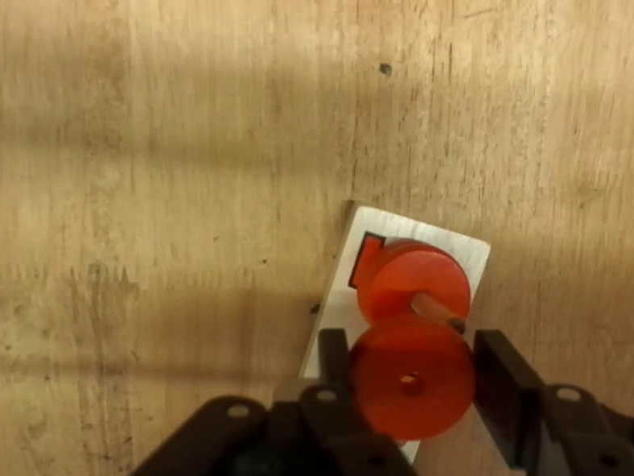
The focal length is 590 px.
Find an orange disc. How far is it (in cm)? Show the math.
Location: (412, 369)
Opposite edges: (398, 316), (428, 438)
Apparent size = √((428 - 398)² + (438 - 316)²) = 126 px
Physical size ≈ 3.5 cm
Distance from the camera = focal length · physical size / apparent size = 590 · 3.5 / 126 = 16.4 cm
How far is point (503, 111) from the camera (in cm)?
22.0
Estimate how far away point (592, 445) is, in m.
0.101
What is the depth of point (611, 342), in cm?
24.5
